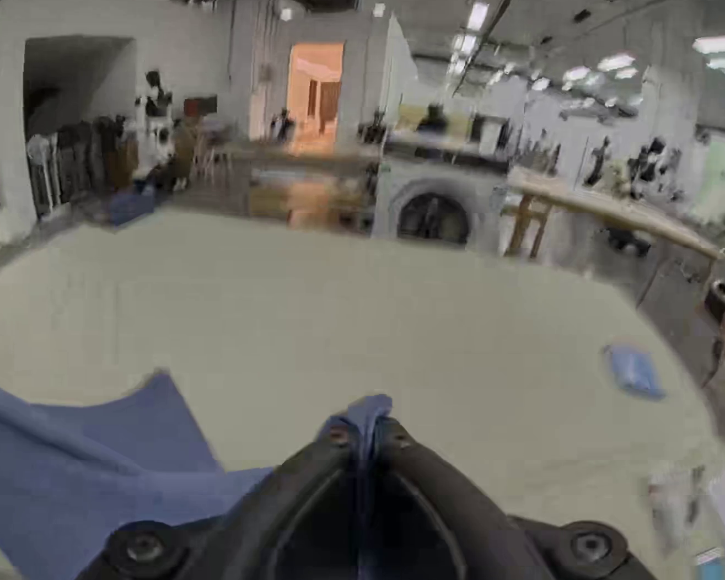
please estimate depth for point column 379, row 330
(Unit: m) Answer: About 0.571 meters
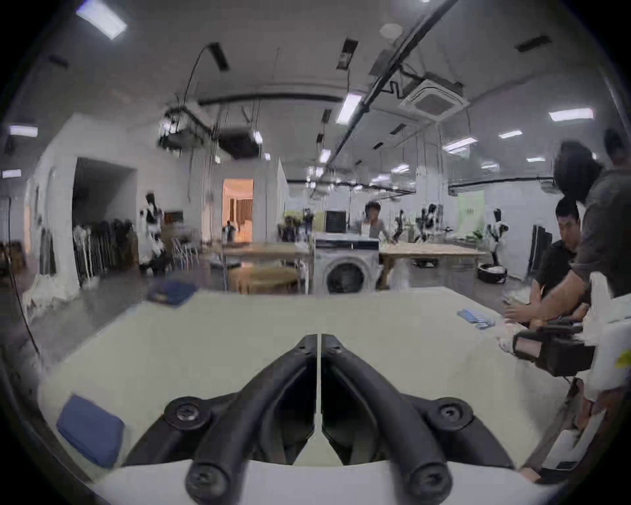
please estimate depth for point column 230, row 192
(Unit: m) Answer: About 5.927 meters
